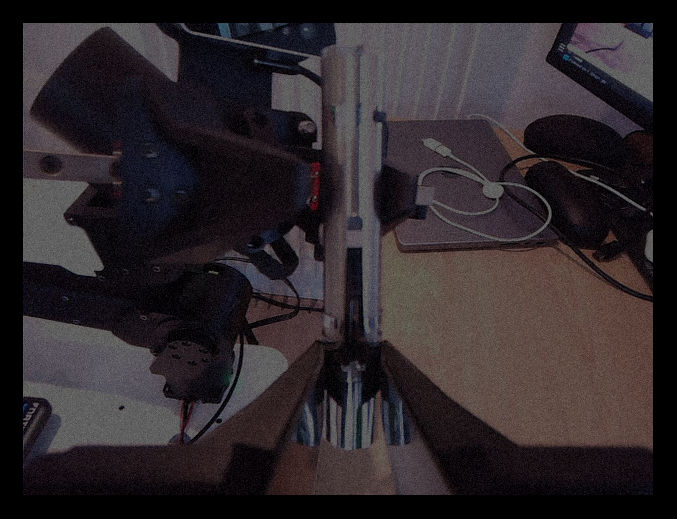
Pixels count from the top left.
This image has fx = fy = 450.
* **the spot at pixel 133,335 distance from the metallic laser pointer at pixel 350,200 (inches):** 11.6
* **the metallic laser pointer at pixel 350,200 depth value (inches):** 4.9
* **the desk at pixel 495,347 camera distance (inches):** 20.0
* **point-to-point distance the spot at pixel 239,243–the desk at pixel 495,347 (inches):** 17.0
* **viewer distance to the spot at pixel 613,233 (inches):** 25.6
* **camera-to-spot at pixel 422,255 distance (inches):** 23.9
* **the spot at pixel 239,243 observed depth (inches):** 5.6
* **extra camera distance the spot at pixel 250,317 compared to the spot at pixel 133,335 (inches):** 6.8
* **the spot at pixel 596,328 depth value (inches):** 21.1
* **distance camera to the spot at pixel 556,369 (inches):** 19.4
